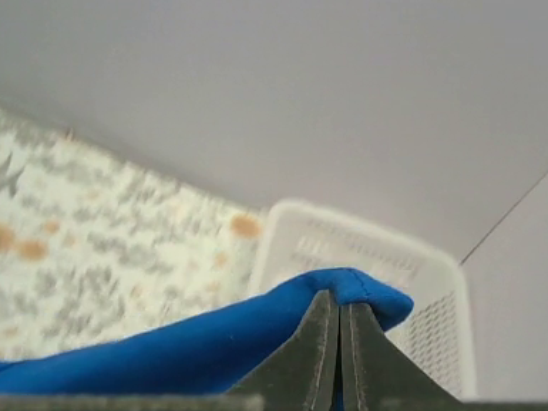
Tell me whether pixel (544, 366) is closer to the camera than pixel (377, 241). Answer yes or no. yes
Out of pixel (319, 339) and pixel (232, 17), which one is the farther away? pixel (232, 17)
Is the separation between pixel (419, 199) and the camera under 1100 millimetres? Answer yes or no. yes
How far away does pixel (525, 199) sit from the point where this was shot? 675 millimetres
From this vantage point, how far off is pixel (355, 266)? 743 millimetres
